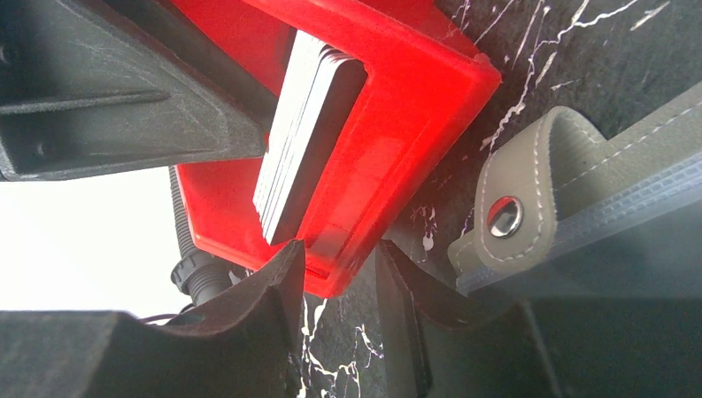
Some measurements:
1. At what distance from the camera does point (x=650, y=74) appear in centimeters? Leave out the unit.
8.5
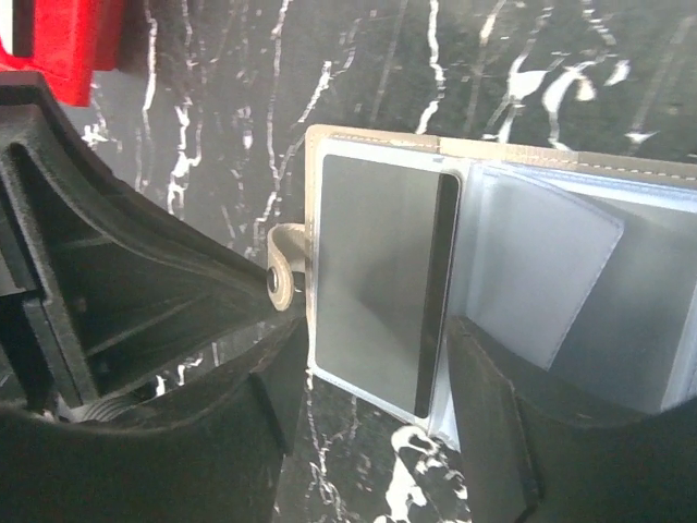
2. At what distance from the camera does point (x=532, y=151) appear in centimeters? Leave out the unit.
12.9
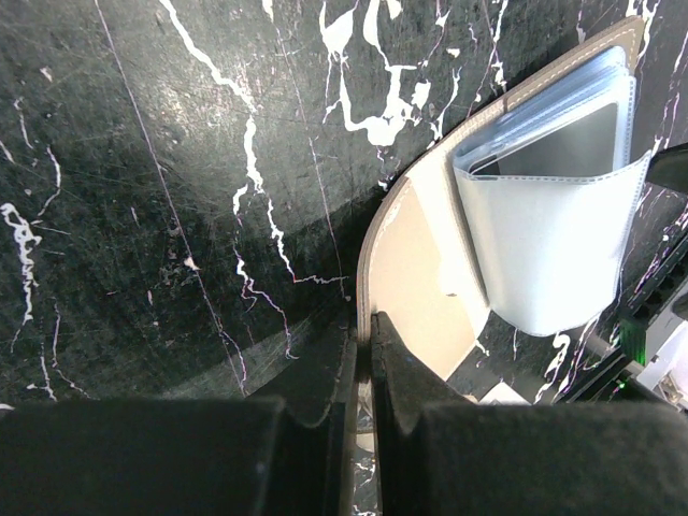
3. At what distance from the camera does point (x=650, y=273) appear in centimeters? Leave out the unit.
37.7
